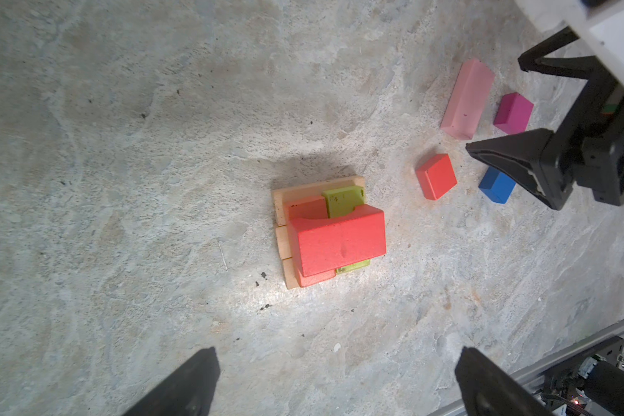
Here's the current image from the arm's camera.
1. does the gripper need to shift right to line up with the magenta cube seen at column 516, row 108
yes
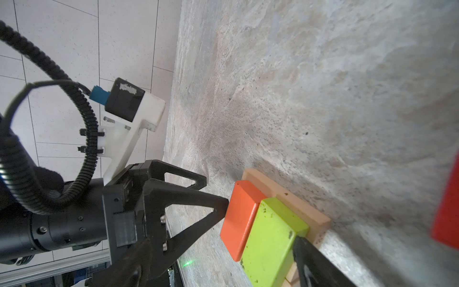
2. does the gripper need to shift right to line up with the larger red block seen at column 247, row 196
yes
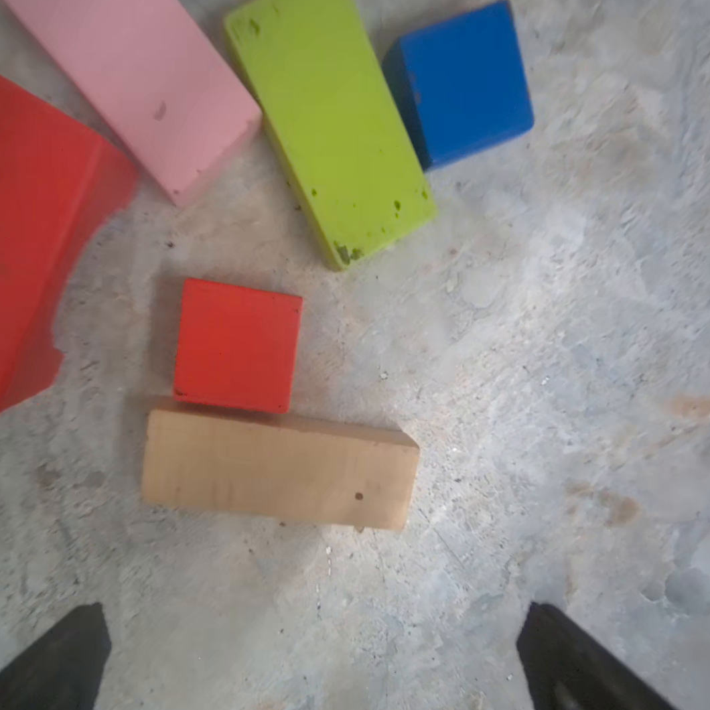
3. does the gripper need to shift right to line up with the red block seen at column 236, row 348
no
